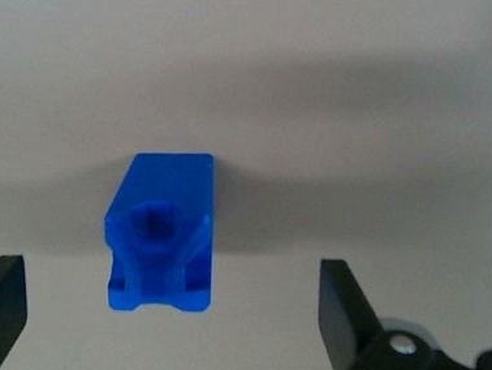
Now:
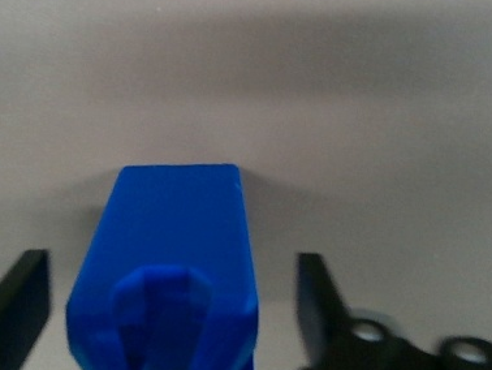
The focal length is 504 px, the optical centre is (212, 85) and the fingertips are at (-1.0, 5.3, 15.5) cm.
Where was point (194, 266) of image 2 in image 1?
[179, 202]
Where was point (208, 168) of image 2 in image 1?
[192, 156]
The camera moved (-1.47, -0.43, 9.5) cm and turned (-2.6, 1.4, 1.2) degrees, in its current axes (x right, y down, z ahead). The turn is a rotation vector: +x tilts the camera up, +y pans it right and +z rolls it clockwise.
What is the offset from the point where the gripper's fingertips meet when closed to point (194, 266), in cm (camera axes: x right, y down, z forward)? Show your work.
In image 1: (179, 202)
Lens distortion: small
Without the rotation = (179, 202) rotated by (2.6, -1.4, -1.2) degrees = (169, 179)
Shift in y = 179 - 266 = -87 px
Pixels from centre = 179 - 85 = 94 px
Depth = (focal length · move down - pixels from centre · move ahead) / shift = (504 · (-0.43) - 94 · 9.5) / (-87) = (-216.72 - 893) / (-87) = -1109.72 / (-87) = 12.8 cm
Right of the camera = (x - centre x) · depth / focal length = (194 - 212) · 12.8 / 504 = -0.5 cm
Down from the camera = (y - centre y) · depth / focal length = (266 - 85) · 12.8 / 504 = 4.6 cm
Offset = (right, down, depth) - fingertips = (-0.5, 4.6, 12.8) - (-1.0, 5.3, 15.5) = (0.5, -0.7, -2.7) cm
Between the fingers? maybe
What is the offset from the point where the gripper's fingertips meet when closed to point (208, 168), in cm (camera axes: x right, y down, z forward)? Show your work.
In image 1: (192, 156)
Lens distortion: small
Without the rotation = (192, 156) rotated by (2.6, -1.4, -1.2) degrees = (181, 133)
Shift in y = 133 - 168 = -35 px
Pixels from centre = 133 - 85 = 48 px
Depth = (focal length · move down - pixels from centre · move ahead) / shift = (504 · (-0.43) - 48 · 9.5) / (-35) = (-216.72 - 456) / (-35) = -672.72 / (-35) = 19.2 cm
Right of the camera = (x - centre x) · depth / focal length = (208 - 212) · 19.2 / 504 = -0.2 cm
Down from the camera = (y - centre y) · depth / focal length = (168 - 85) · 19.2 / 504 = 3.2 cm
Offset = (right, down, depth) - fingertips = (-0.2, 3.2, 19.2) - (-1.0, 5.3, 15.5) = (0.8, -2.1, 3.7) cm
Between the fingers? no
